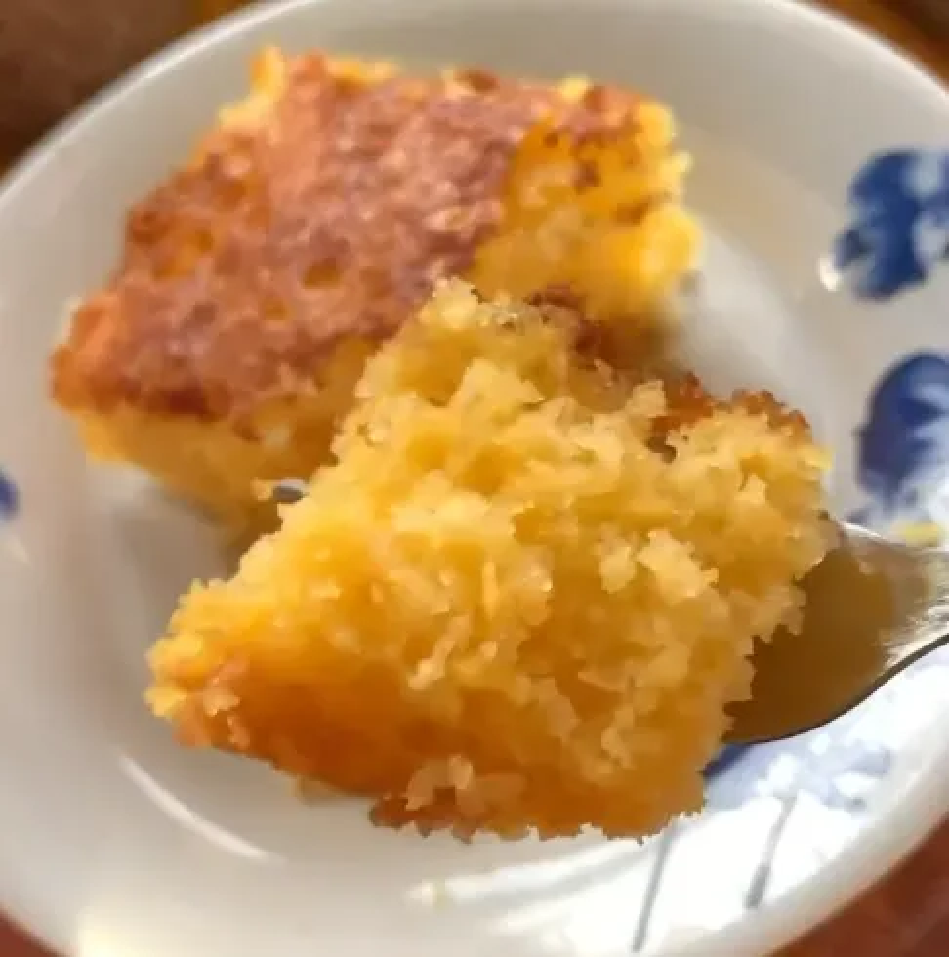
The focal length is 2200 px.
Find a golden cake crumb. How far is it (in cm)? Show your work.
Location: (506, 586)
Edges: (172, 721), (823, 457)
Size in the image = sqrt((823 - 172)^2 + (721 - 457)^2) = 702 px
True size: about 5.1 cm
Distance from the camera = focal length * true size / size in the image = 2200 * 5.1 / 702 = 16.0 cm
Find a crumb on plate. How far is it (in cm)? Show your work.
Location: (356, 254)
Edges: (57, 395), (660, 108)
Size in the image = sqrt((660 - 57)^2 + (395 - 108)^2) = 668 px
True size: about 6.0 cm
Distance from the camera = focal length * true size / size in the image = 2200 * 6.0 / 668 = 19.8 cm
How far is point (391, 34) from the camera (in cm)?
21.6
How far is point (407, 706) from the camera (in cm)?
15.9
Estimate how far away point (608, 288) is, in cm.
20.7
